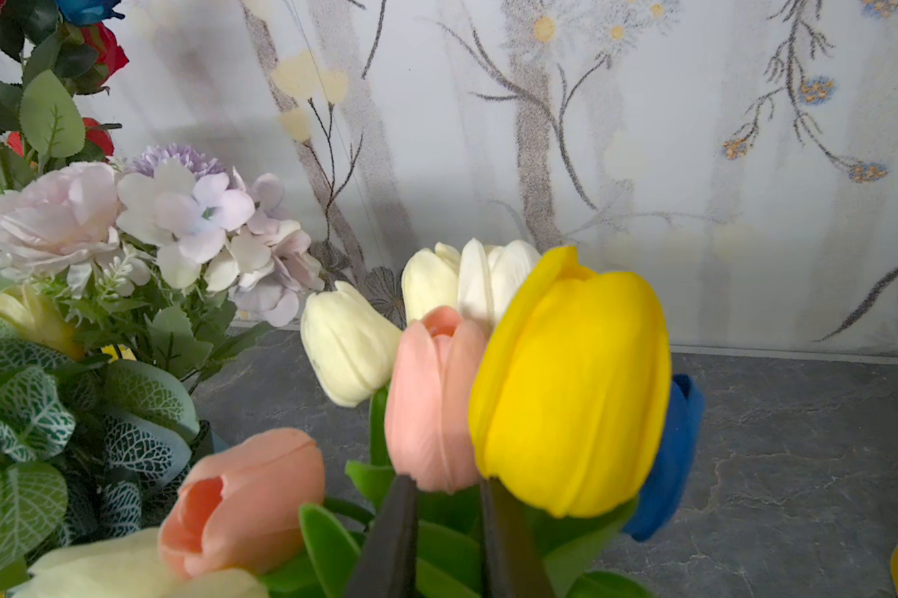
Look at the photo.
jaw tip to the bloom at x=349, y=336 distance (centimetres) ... 7.0
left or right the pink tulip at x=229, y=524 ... left
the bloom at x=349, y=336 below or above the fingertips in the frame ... above
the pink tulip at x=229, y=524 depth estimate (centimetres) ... 11.1
